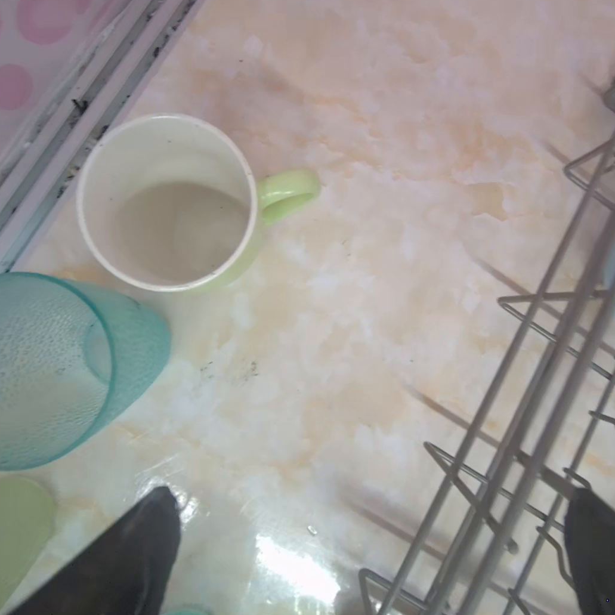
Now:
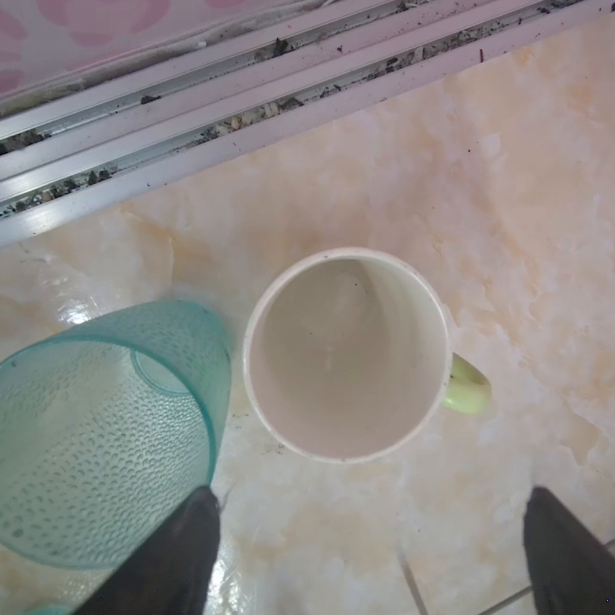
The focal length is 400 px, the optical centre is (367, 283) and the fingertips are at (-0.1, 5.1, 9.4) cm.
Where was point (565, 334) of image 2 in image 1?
[413, 133]
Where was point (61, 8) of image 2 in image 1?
out of view
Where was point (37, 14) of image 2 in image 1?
out of view
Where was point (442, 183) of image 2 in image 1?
[237, 95]
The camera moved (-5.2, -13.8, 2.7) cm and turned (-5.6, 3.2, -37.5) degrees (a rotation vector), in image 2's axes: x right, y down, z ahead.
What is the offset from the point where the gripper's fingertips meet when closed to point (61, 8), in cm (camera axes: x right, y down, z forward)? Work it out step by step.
Match in image 1: out of view, so can't triangulate
Depth by eye ~ 19.7 cm
Right of the camera ~ -15.1 cm
Down from the camera ~ -12.7 cm
Offset = (right, down, depth) - fingertips = (-15.1, -12.7, 19.7) - (-0.1, 5.1, 9.4) = (-15.0, -17.8, 10.3) cm
Between the fingers? no
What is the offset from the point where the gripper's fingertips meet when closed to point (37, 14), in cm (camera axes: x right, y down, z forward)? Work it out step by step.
Match in image 1: out of view, so can't triangulate
Depth by eye ~ 19.5 cm
Right of the camera ~ -16.1 cm
Down from the camera ~ -12.3 cm
Offset = (right, down, depth) - fingertips = (-16.1, -12.3, 19.5) - (-0.1, 5.1, 9.4) = (-16.0, -17.4, 10.1) cm
Between the fingers? no
